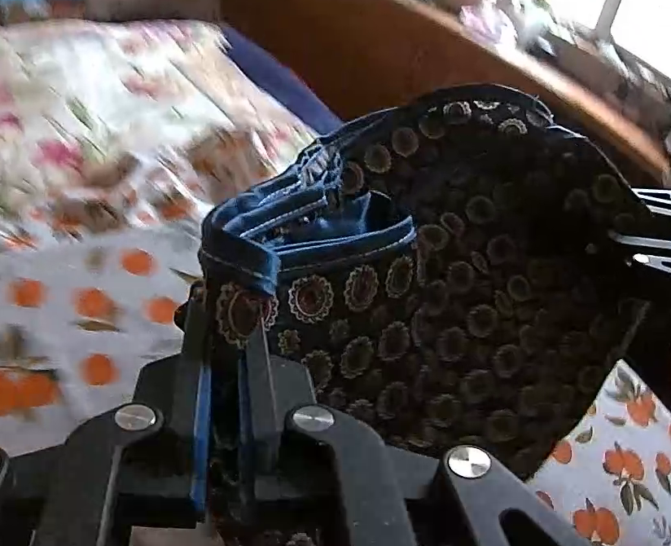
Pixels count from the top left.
The picture puts pixel (x=153, y=200) at a depth of 27.0 inches.
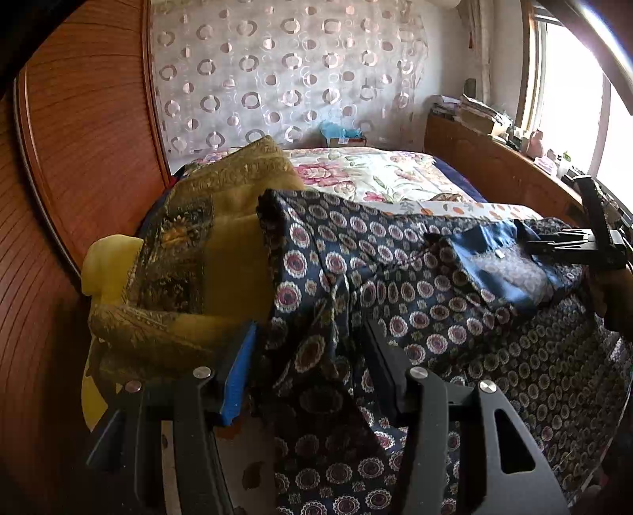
The picture puts pixel (x=171, y=278) at a depth of 6.5 inches.
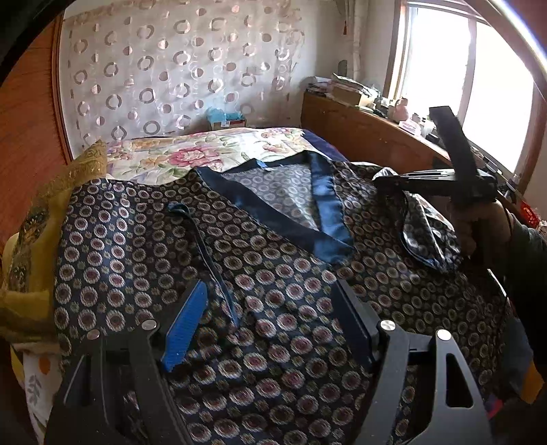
The picture puts pixel (x=292, y=265) at a depth of 8.1 inches.
